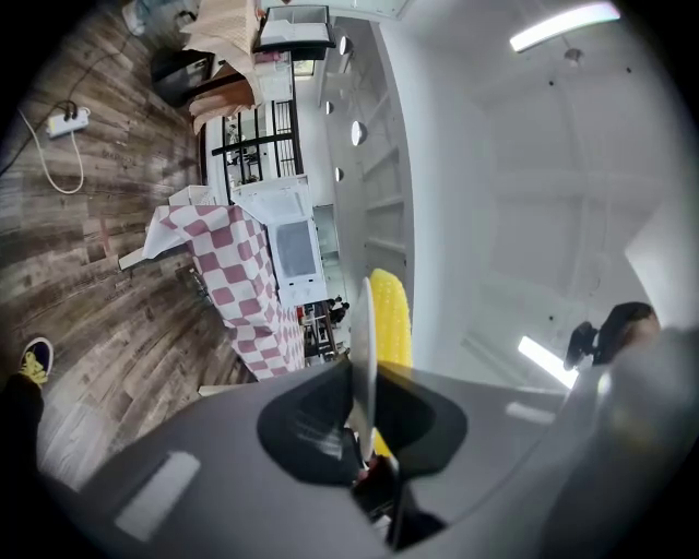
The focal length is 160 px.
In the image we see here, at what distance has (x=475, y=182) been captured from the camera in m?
1.819

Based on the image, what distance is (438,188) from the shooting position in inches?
69.36

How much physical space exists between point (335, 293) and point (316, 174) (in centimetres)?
482.5

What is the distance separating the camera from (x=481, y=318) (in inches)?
103.97

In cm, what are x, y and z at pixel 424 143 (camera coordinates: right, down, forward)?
(86.6, -162.2, 153.8)

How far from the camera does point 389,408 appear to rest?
76 mm

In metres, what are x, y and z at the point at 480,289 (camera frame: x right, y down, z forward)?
(2.266, 0.187, 2.478)

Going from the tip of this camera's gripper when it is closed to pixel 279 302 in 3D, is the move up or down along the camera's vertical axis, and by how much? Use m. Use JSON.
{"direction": "down", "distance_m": 0.070}

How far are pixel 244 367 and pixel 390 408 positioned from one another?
1883mm

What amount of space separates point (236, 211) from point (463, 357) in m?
4.418

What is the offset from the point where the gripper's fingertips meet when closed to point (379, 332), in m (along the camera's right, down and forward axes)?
(0.012, -0.016, 0.002)

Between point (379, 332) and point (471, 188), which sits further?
point (471, 188)

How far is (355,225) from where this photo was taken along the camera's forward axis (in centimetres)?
601.7

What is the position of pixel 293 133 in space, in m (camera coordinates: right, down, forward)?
(-0.572, -1.432, 1.253)

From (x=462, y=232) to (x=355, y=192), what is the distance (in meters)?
4.404

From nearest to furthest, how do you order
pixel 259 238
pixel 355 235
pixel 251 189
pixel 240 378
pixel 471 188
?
pixel 251 189 → pixel 259 238 → pixel 240 378 → pixel 471 188 → pixel 355 235

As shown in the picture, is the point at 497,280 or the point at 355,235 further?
the point at 355,235

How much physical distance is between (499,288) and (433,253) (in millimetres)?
1486

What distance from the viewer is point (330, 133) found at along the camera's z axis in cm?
455.4

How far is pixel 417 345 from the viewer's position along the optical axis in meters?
2.581

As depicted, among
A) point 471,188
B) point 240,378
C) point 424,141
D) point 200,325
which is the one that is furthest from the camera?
point 471,188

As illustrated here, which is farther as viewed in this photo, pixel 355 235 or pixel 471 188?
pixel 355 235

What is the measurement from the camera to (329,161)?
5108 mm

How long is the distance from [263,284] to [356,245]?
588.8cm

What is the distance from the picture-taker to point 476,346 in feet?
9.383

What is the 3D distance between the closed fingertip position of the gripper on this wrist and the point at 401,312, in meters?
0.042

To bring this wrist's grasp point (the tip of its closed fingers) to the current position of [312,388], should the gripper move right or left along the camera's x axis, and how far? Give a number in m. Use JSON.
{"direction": "left", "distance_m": 0.026}
